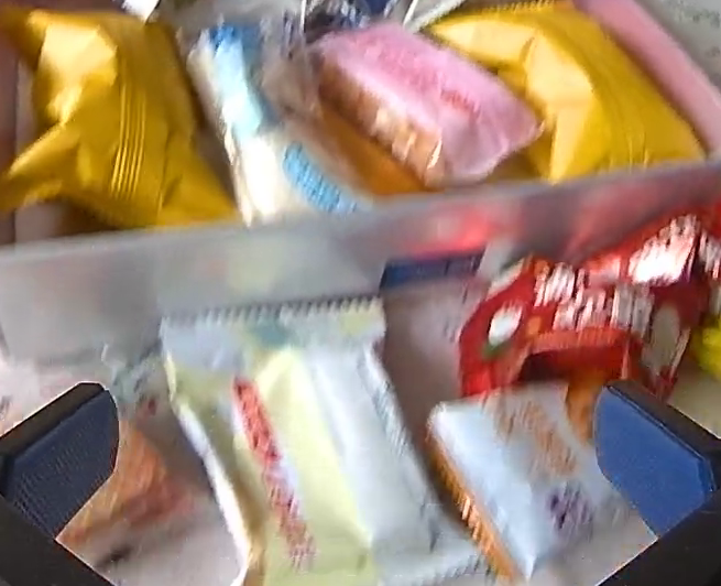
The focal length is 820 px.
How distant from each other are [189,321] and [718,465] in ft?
0.508

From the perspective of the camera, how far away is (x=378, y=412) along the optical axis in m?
0.209

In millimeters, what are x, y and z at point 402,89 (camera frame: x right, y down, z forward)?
(14, -67, 267)

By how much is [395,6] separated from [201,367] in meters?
0.183

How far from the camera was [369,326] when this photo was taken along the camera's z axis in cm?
23.2

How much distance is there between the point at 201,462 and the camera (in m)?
0.213

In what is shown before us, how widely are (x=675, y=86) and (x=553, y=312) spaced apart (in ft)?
0.428

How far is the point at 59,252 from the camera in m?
0.190

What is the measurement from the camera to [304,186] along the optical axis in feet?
0.762

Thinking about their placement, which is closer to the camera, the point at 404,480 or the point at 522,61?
the point at 404,480

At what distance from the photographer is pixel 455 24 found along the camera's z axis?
304mm

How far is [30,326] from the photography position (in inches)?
8.15

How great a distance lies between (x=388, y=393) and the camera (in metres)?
0.211

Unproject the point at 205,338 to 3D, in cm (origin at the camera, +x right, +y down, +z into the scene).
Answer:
(-4.2, 1.3, 22.1)

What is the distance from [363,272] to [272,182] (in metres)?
0.037

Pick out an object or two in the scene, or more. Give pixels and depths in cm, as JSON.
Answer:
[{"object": "pale cream packet", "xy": [297, 448], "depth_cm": 20.5}, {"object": "pink packet", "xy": [424, 96], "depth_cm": 26.3}, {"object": "yellow bag", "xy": [105, 129], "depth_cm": 21.9}, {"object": "pink box", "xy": [193, 272], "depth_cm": 21.0}]

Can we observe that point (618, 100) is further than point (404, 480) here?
Yes

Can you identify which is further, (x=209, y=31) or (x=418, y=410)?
(x=209, y=31)
